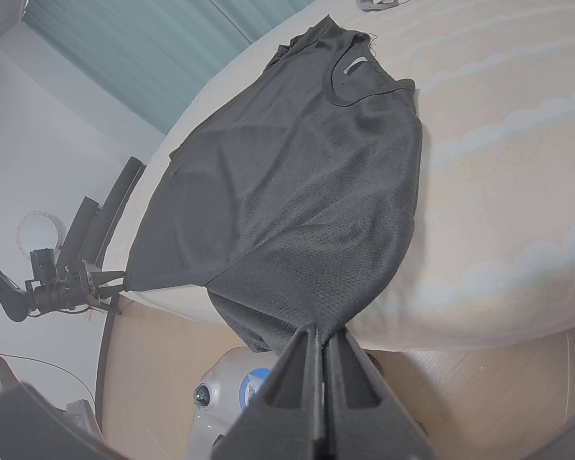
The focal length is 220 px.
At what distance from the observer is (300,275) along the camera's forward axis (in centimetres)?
11.9

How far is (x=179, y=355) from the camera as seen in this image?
931 mm

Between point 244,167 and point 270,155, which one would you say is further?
point 244,167

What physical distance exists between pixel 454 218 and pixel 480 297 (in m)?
0.042

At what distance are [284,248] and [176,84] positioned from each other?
2.360 meters

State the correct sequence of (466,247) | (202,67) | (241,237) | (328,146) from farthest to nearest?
1. (202,67)
2. (241,237)
3. (328,146)
4. (466,247)

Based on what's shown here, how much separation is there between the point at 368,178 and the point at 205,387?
482 mm

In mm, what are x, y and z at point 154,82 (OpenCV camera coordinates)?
(-1357, -1397, 1695)

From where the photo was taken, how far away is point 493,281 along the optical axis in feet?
0.242

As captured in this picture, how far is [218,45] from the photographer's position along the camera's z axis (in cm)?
132.8

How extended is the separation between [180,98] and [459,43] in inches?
95.70

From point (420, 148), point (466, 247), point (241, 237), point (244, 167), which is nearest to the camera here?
point (466, 247)

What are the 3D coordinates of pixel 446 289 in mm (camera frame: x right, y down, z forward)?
(77, 31, 89)

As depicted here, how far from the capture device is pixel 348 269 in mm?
103

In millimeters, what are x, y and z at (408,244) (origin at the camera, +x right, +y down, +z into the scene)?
(60, 8, 97)

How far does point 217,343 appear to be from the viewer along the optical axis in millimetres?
822

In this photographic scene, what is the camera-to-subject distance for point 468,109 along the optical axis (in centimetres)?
10.0

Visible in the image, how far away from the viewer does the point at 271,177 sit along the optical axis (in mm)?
194

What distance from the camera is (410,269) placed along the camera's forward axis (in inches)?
3.96

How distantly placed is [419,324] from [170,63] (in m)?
2.356

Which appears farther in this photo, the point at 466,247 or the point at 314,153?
the point at 314,153

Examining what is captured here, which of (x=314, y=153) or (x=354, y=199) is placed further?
(x=314, y=153)

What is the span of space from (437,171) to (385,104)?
0.233 ft
